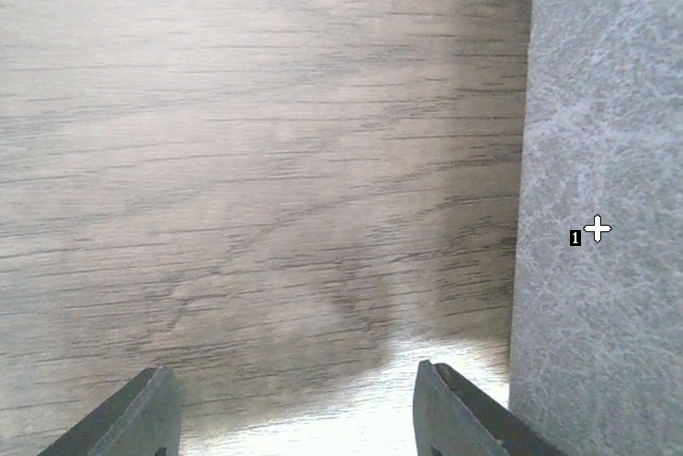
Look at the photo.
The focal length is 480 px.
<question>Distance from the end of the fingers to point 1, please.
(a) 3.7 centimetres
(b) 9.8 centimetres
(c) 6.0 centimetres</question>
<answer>(c)</answer>
